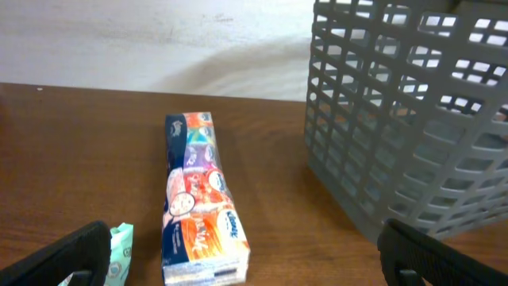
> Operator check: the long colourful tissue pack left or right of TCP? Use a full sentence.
To line up with the long colourful tissue pack, the gripper must shift left.
